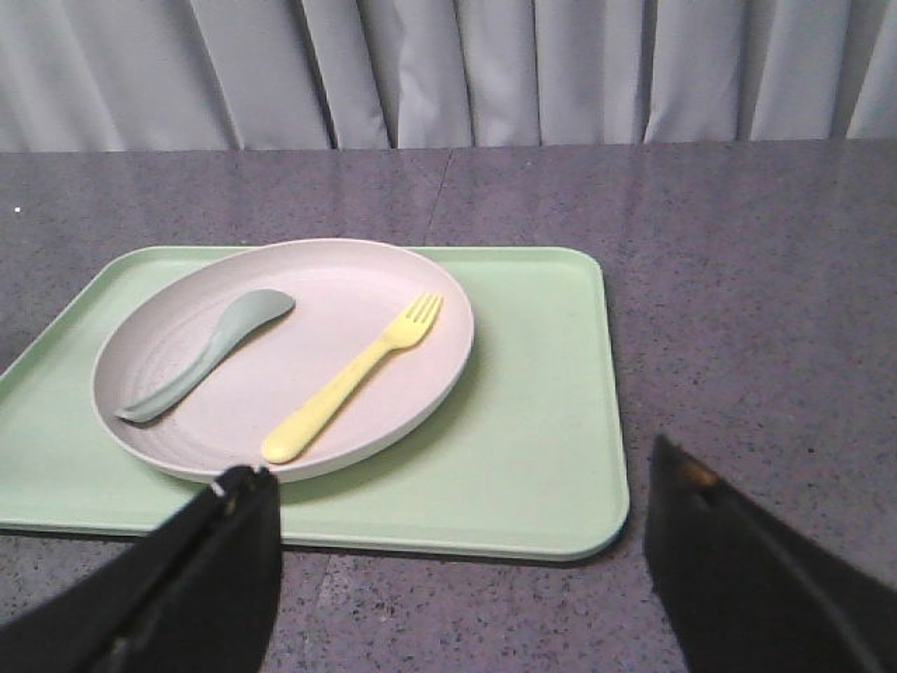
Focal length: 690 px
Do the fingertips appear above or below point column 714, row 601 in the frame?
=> above
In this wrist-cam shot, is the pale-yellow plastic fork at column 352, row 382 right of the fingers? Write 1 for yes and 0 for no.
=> 0
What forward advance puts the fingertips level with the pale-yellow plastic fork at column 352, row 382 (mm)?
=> 270
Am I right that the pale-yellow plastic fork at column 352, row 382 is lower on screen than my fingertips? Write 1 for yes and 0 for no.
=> 0
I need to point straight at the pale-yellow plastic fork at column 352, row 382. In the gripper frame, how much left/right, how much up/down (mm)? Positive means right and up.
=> -59, -106
